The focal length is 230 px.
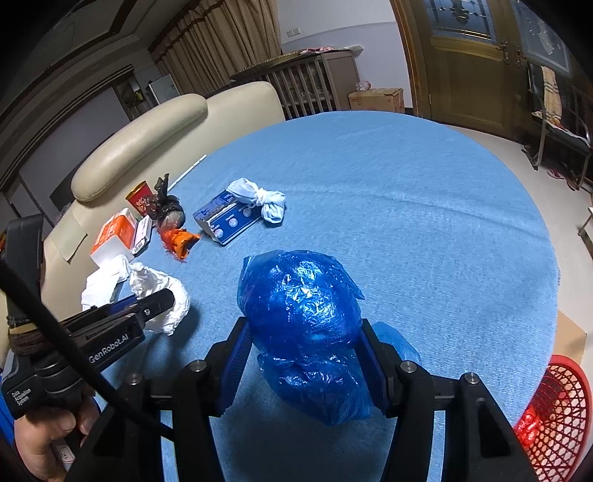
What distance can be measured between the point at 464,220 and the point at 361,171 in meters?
0.172

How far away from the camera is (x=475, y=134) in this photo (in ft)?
4.814

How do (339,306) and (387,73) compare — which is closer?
(339,306)

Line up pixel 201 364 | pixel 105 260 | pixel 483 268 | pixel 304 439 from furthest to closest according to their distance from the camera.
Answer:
pixel 105 260, pixel 483 268, pixel 304 439, pixel 201 364

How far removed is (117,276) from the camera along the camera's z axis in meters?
0.322

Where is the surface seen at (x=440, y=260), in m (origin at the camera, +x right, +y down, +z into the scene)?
(0.134, -0.001, 0.187)

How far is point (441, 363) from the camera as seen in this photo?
5.23 inches

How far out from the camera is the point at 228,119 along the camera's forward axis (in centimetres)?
68.9

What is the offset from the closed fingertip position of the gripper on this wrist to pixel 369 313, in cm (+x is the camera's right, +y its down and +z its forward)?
(5.6, 0.6, 5.1)

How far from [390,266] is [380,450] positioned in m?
0.159

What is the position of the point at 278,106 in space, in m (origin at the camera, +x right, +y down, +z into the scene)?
(-0.096, -0.693, 0.852)

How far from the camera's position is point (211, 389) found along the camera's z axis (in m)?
0.066

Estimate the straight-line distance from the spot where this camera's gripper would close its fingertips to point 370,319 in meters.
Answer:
0.074

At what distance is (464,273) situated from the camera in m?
0.170

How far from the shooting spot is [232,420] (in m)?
0.150

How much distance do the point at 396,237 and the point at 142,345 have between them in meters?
0.333

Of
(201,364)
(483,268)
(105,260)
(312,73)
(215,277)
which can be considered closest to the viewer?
(201,364)

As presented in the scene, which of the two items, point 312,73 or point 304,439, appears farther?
point 312,73

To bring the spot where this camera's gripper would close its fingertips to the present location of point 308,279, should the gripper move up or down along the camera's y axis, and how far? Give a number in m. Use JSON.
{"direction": "up", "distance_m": 0.028}

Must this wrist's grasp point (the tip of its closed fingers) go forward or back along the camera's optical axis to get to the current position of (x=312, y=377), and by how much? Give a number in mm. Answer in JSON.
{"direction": "back", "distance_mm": 37}

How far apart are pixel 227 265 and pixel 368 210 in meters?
0.185

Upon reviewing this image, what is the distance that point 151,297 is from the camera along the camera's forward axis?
0.533ft

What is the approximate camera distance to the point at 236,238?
0.300 metres

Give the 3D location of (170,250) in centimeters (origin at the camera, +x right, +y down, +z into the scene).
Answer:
(-21.8, -1.8, 34.1)

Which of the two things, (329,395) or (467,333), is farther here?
(467,333)

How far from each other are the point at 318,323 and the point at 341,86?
7.354 ft

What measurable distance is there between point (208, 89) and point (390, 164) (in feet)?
12.952
